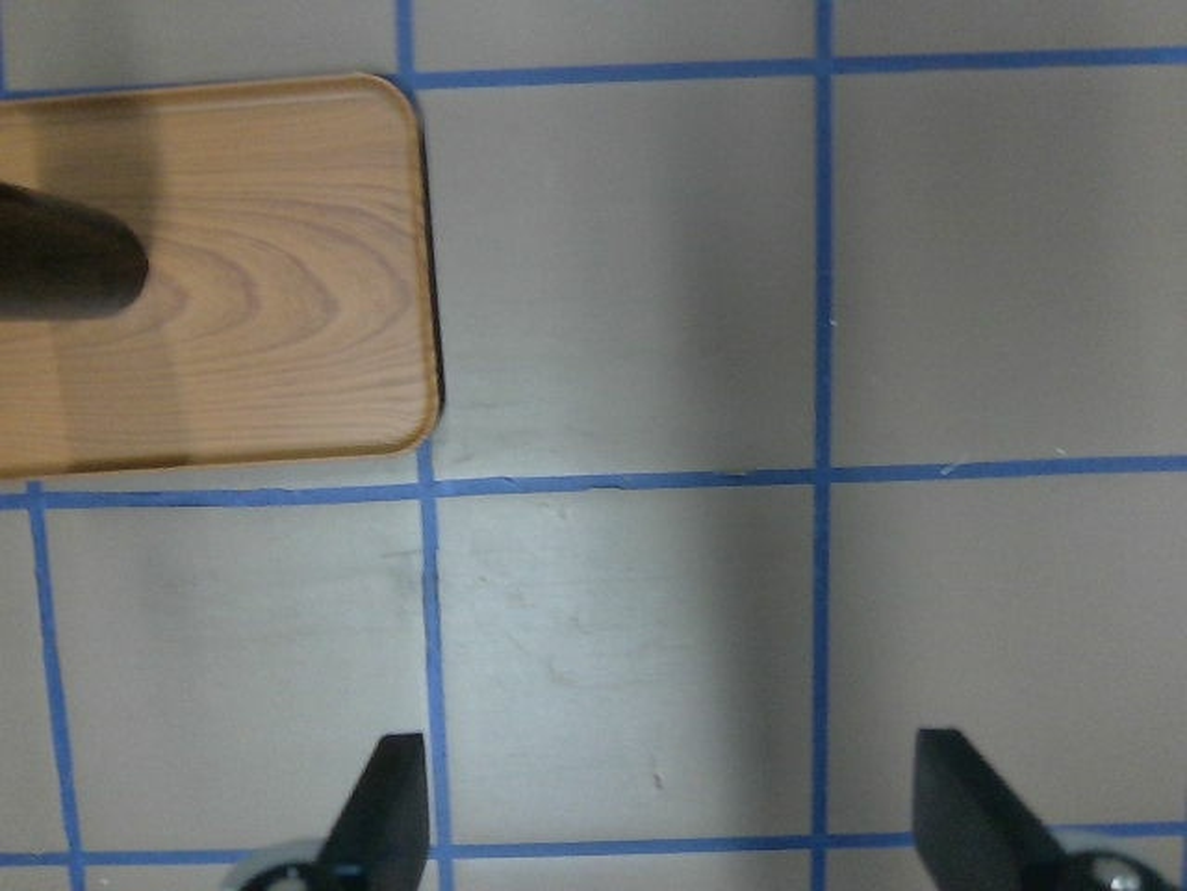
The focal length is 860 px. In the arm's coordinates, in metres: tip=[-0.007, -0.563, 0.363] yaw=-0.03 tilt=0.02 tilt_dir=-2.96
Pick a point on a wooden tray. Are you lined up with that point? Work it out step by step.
Wooden tray: pixel (279, 338)
Going straight down, the gripper lands at: (628, 477)
Error right in the image ≈ -0.209 m
Error up in the image ≈ 0.085 m
Image right, in the arm's axes = (cos(yaw), sin(yaw)) = (cos(-0.03), sin(-0.03)) = (1.000, -0.030)
Image up, in the arm's axes = (-sin(yaw), cos(yaw)) = (0.030, 1.000)
Move = error right × image right + error up × image up = -0.209 × (1.000, -0.030) + 0.085 × (0.030, 1.000) = (-0.206, 0.091) m
New position = tip + move = (-0.007, -0.563) + (-0.206, 0.091) = (-0.213, -0.472) m
Distance to move = √((-0.206)² + 0.091²) = 0.225 m
Lined up (within 0.02 m)? 0.225 ≥ 0.02, so no
